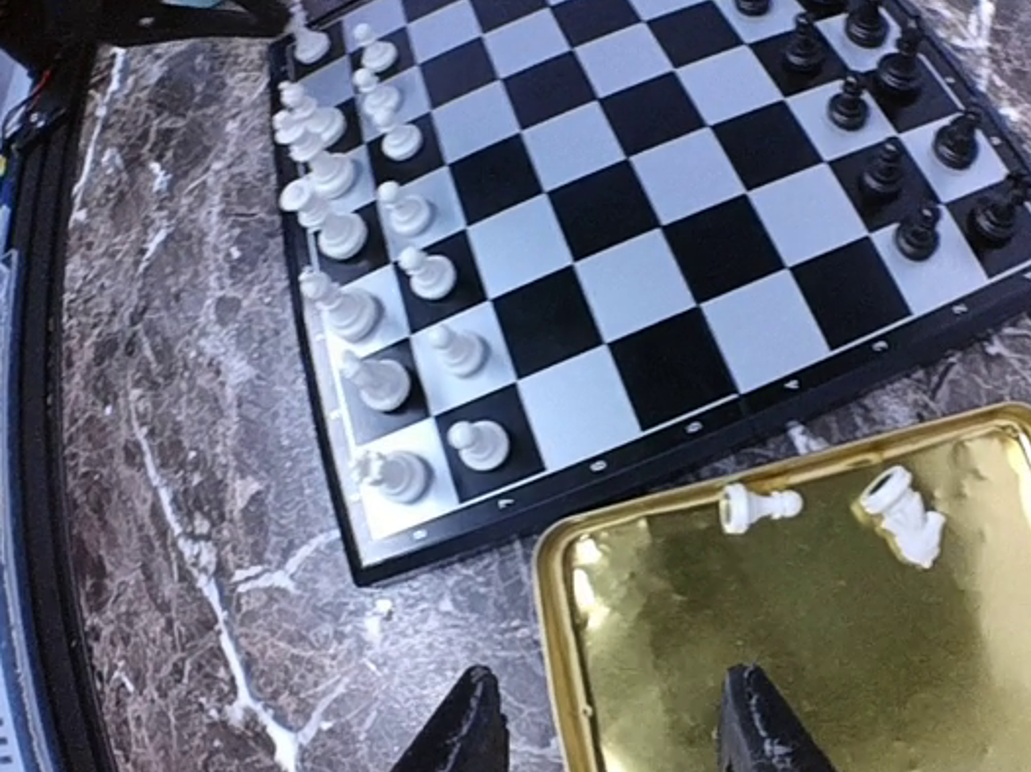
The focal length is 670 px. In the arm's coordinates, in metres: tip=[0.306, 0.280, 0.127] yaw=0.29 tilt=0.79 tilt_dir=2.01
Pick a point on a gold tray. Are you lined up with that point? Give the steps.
Gold tray: at (955, 688)
Going straight down, the gripper lands at: (667, 637)
Error right in the image ≈ 0.094 m
Error up in the image ≈ -0.024 m
Image right, in the arm's axes = (cos(yaw), sin(yaw)) = (cos(0.29), sin(0.29)) = (0.958, 0.286)
Image up, in the arm's axes = (-sin(yaw), cos(yaw)) = (-0.286, 0.958)
Move = error right · image right + error up · image up = 0.094 · (0.958, 0.286) + (-0.024) · (-0.286, 0.958) = (0.097, 0.004) m
Goal = tip + move = (0.306, 0.280) + (0.097, 0.004) = (0.403, 0.284) m
Length of the move = √(0.097² + 0.004²) = 0.097 m
Lined up (within 0.02 m)? 0.097 ≥ 0.02, so no
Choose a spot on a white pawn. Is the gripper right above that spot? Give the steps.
White pawn: at (481, 441)
Going straight down, the gripper lands at: (667, 637)
Error right in the image ≈ -0.053 m
Error up in the image ≈ 0.060 m
Image right, in the arm's axes = (cos(yaw), sin(yaw)) = (cos(0.29), sin(0.29)) = (0.958, 0.286)
Image up, in the arm's axes = (-sin(yaw), cos(yaw)) = (-0.286, 0.958)
Move = error right · image right + error up · image up = -0.053 · (0.958, 0.286) + 0.060 · (-0.286, 0.958) = (-0.068, 0.042) m
Goal = tip + move = (0.306, 0.280) + (-0.068, 0.042) = (0.238, 0.322) m
Length of the move = √((-0.068)² + 0.042²) = 0.080 m
Lined up (within 0.02 m)? 0.080 ≥ 0.02, so no
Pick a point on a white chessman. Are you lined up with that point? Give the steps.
White chessman: at (349, 310)
Going straight down, the gripper lands at: (667, 637)
Error right in the image ≈ -0.106 m
Error up in the image ≈ 0.109 m
Image right, in the arm's axes = (cos(yaw), sin(yaw)) = (cos(0.29), sin(0.29)) = (0.958, 0.286)
Image up, in the arm's axes = (-sin(yaw), cos(yaw)) = (-0.286, 0.958)
Move = error right · image right + error up · image up = -0.106 · (0.958, 0.286) + 0.109 · (-0.286, 0.958) = (-0.133, 0.074) m
Goal = tip + move = (0.306, 0.280) + (-0.133, 0.074) = (0.173, 0.354) m
Length of the move = √((-0.133)² + 0.074²) = 0.152 m
Lined up (within 0.02 m)? 0.152 ≥ 0.02, so no
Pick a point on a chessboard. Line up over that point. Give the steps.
Chessboard: at (641, 179)
Going straight down, the gripper lands at: (667, 637)
Error right in the image ≈ -0.003 m
Error up in the image ≈ 0.154 m
Image right, in the arm's axes = (cos(yaw), sin(yaw)) = (cos(0.29), sin(0.29)) = (0.958, 0.286)
Image up, in the arm's axes = (-sin(yaw), cos(yaw)) = (-0.286, 0.958)
Move = error right · image right + error up · image up = -0.003 · (0.958, 0.286) + 0.154 · (-0.286, 0.958) = (-0.047, 0.147) m
Goal = tip + move = (0.306, 0.280) + (-0.047, 0.147) = (0.259, 0.427) m
Length of the move = √((-0.047)² + 0.147²) = 0.154 m
Lined up before the move (within 0.02 m)? 0.154 ≥ 0.02, so no
